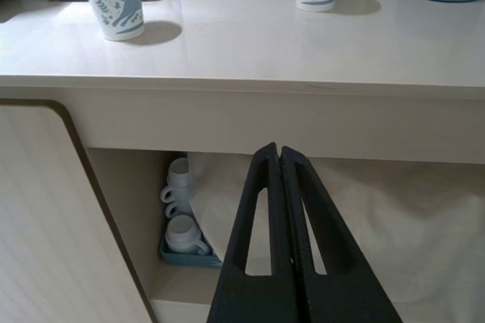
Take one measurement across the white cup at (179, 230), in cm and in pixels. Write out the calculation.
Real span ≈ 8.1 cm
Opposite edges: (173, 217), (191, 253)
Apparent span = √((191 - 173)² + (253 - 217)²) = 40 px
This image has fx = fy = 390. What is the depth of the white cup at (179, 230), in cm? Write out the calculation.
Depth = focal length × real span / apparent span = 390 × 8.1 / 40 = 79.0 cm
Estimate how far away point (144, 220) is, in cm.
71.8
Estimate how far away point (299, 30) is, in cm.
47.9
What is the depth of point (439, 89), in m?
0.379
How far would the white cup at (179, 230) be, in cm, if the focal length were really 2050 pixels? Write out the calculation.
Depth = focal length × real span / apparent span = 2050 × 8.1 / 40 = 415.1 cm
